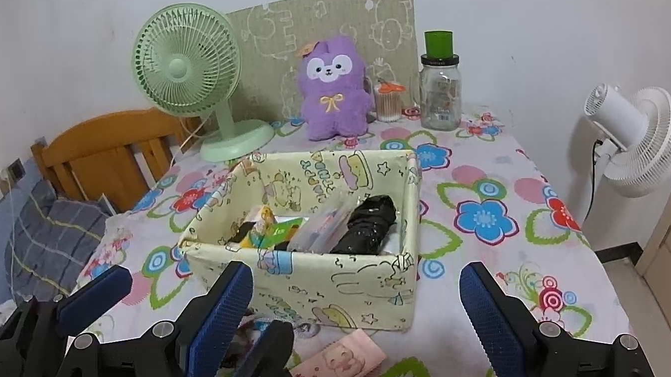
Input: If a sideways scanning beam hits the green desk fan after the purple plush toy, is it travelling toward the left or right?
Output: left
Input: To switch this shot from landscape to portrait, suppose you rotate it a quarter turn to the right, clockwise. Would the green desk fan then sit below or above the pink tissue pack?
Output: above
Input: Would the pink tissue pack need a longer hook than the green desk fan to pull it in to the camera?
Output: no
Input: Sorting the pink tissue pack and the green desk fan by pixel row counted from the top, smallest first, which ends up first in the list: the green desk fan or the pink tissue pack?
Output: the green desk fan
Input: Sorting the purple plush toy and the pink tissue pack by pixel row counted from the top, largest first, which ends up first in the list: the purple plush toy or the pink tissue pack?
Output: the pink tissue pack
